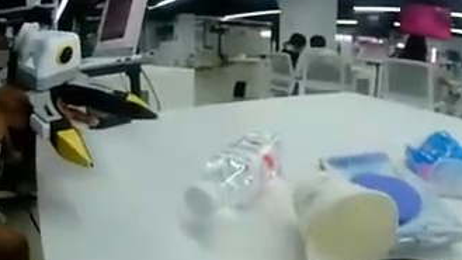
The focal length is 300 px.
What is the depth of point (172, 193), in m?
0.336
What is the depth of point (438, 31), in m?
2.330
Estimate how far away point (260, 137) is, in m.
0.362
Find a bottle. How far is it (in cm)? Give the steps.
Position in the image: (236, 174)
Edge pixels: (214, 154), (257, 197)
Apparent size = sqrt((257 - 214)^2 + (197 - 154)^2) = 61 px
Real size: about 6.2 cm
Depth = focal length * real size / apparent size = 300 * 6.2 / 61 = 30.5 cm
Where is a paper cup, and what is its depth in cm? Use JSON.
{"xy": [346, 219], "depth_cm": 18.5}
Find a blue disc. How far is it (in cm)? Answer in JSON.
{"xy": [409, 201], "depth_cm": 27.4}
